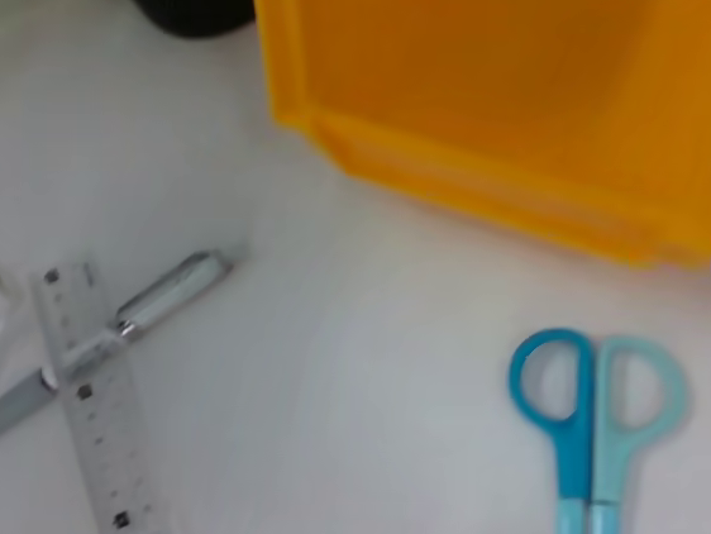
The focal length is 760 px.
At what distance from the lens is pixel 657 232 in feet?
0.696

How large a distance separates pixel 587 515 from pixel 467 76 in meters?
0.167

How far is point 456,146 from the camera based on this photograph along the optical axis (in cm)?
29.6

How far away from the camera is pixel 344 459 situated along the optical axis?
271 mm

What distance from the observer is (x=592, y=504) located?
0.242m

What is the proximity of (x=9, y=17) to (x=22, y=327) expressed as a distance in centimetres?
16.7

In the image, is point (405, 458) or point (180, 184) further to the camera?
point (180, 184)

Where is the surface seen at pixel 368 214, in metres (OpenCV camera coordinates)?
(0.005, -0.021, 0.299)

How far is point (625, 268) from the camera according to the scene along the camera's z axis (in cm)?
26.6

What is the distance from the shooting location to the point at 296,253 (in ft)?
0.990

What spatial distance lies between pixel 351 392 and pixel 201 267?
7.8 centimetres

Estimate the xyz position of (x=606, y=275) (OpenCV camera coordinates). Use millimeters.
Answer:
(87, 3, 267)

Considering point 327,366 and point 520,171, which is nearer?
point 520,171

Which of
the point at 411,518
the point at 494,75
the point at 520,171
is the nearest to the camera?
the point at 520,171

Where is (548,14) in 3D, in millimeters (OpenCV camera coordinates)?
(76, -100, 303)

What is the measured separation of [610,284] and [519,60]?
9.6cm

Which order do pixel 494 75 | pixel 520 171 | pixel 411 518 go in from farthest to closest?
1. pixel 494 75
2. pixel 411 518
3. pixel 520 171

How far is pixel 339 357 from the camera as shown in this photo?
11.15 inches

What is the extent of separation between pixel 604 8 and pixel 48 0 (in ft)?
0.871

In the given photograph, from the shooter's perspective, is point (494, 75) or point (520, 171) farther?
point (494, 75)

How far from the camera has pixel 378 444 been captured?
0.269 meters

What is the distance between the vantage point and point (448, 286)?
0.281 meters

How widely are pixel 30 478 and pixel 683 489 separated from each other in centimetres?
23.6
